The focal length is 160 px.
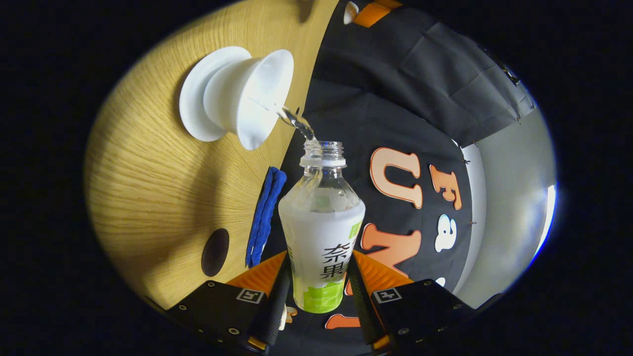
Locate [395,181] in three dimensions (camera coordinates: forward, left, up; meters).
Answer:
(0.621, -0.333, 0.003)

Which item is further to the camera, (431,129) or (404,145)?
(431,129)

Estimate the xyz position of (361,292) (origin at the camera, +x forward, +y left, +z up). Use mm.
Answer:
(71, -27, -75)

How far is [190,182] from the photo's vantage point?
0.297ft

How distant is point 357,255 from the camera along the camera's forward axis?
0.12 m

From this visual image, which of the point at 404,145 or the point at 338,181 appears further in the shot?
the point at 404,145

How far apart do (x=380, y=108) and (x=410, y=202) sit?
1.932ft

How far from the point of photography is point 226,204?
168 mm

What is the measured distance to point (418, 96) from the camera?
2.043 feet

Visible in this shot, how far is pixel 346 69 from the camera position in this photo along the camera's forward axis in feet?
1.76

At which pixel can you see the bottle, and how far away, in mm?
(321,233), 84 mm

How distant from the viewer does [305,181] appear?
98 millimetres

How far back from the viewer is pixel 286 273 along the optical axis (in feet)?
0.34

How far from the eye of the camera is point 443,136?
0.88 metres

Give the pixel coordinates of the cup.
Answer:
[252, 96]

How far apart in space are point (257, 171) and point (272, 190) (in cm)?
8.6

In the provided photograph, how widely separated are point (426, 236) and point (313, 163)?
73.9 cm

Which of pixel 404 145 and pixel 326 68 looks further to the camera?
pixel 404 145

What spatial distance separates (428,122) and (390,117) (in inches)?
15.19
